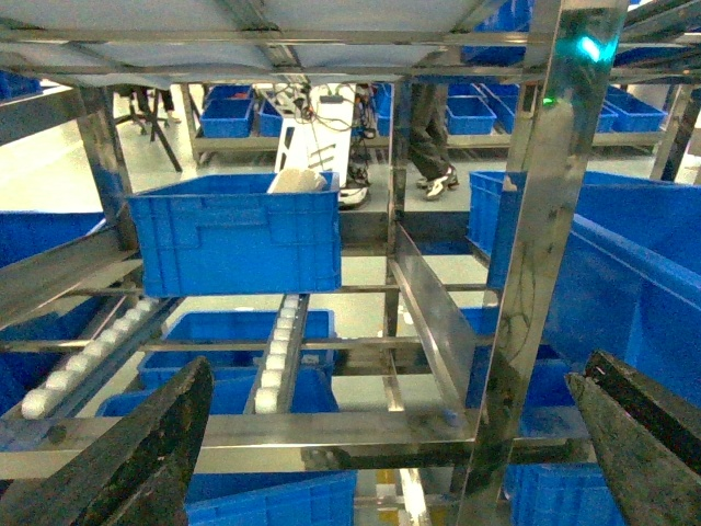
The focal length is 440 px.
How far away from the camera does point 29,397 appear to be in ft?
1.509

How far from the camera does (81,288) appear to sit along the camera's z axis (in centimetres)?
86.3

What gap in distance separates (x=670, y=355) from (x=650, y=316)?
3.4cm

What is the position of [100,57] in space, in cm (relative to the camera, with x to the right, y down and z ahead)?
(-34.3, -28.6, 58.0)

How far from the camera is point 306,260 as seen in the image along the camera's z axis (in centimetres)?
69.6

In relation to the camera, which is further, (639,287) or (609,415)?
(639,287)

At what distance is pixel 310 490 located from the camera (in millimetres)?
635

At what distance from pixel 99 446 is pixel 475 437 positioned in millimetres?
390

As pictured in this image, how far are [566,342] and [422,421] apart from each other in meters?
0.189

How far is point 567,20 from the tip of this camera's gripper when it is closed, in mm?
244

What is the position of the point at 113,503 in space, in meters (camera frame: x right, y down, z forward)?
(-0.037, 0.034, 0.065)

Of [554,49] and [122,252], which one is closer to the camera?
[554,49]

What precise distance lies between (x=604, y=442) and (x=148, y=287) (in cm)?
71.3

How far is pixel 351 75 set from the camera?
0.787 m

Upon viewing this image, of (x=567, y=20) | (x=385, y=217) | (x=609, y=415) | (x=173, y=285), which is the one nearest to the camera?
(x=609, y=415)

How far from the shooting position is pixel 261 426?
16.93 inches

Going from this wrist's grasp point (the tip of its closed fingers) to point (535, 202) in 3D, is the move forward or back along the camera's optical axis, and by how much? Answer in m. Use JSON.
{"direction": "forward", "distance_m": 0.197}

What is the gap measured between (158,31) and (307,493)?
60.3 cm

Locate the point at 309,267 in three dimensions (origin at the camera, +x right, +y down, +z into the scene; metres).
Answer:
(-0.081, -0.010, 0.702)

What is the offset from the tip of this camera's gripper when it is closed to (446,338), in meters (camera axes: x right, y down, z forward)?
(0.102, 0.060, 0.479)

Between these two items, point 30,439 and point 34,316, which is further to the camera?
point 34,316

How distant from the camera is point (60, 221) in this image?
3.679ft

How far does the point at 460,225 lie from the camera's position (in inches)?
43.47

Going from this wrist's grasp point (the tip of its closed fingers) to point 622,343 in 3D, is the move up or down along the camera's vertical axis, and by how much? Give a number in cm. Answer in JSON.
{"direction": "down", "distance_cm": 3.7}

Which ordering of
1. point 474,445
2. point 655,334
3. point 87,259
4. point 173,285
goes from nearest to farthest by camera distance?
1. point 655,334
2. point 474,445
3. point 173,285
4. point 87,259

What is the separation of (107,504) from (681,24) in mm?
613

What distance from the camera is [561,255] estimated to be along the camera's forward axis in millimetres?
321
